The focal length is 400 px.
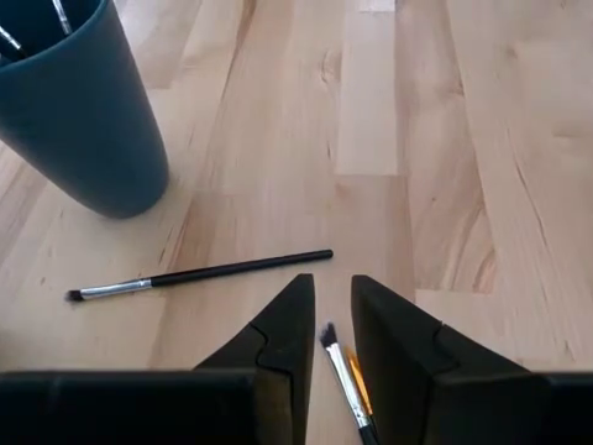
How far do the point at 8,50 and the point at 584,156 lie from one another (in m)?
0.35

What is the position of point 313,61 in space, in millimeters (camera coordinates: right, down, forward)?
(14, -137, 340)

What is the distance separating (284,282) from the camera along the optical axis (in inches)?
9.12

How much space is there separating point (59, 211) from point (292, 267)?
0.17 metres

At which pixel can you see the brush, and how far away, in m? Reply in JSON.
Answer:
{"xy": [201, 273], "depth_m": 0.235}

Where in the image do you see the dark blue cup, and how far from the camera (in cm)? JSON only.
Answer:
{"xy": [47, 111], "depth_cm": 17.5}

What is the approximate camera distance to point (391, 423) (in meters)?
0.07

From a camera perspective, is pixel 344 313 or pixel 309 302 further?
pixel 344 313

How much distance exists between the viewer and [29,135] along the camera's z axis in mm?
183

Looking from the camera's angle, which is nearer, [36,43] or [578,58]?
[36,43]

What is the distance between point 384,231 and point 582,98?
0.19 metres

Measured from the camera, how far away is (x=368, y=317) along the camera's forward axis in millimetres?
86

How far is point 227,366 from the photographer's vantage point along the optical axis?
0.06 metres

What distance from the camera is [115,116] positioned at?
0.659 feet

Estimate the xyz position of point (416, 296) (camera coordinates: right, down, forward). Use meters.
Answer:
(0.067, 0.041, 0.222)

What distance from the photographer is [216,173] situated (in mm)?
280

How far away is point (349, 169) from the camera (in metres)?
0.27

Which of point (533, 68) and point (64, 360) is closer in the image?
point (64, 360)

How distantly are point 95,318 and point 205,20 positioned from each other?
295mm
